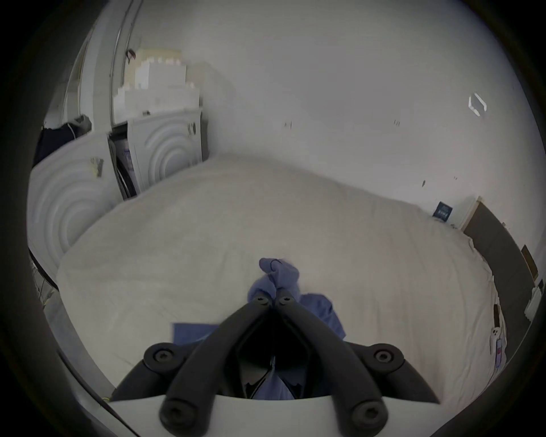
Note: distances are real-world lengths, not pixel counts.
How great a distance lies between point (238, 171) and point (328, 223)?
0.52 meters

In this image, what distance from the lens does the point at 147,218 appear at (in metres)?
0.43

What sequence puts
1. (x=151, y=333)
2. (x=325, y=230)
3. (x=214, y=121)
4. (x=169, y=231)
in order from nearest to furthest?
(x=151, y=333) < (x=169, y=231) < (x=325, y=230) < (x=214, y=121)

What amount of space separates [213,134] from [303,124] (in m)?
0.67

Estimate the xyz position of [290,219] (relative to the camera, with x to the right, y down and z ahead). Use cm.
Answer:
(5.6, 0.1, 53.2)

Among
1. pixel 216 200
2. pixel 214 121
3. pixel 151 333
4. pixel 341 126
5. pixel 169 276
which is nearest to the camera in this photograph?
pixel 151 333

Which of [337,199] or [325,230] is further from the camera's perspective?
[337,199]

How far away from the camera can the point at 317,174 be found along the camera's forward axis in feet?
3.29

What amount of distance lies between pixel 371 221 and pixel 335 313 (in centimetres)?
45.1

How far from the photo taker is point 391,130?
2.230ft

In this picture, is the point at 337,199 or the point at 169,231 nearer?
the point at 169,231

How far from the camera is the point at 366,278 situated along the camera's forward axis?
14.51 inches

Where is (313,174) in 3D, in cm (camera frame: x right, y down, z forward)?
(23.7, -26.3, 91.0)

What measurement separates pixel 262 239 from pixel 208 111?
110.7 cm

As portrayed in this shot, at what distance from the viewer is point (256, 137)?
0.99 metres

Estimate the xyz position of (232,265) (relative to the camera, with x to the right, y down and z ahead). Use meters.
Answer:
(-0.098, 0.109, 0.366)

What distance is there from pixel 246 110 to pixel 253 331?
1.15 meters

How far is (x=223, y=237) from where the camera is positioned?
16.90 inches

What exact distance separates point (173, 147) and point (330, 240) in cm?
95.3

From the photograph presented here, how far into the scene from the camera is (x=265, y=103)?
2.775 ft

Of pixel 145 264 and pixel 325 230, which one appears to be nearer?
pixel 145 264

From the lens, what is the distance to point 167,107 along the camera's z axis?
2.113 feet

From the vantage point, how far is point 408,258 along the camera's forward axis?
0.43 meters
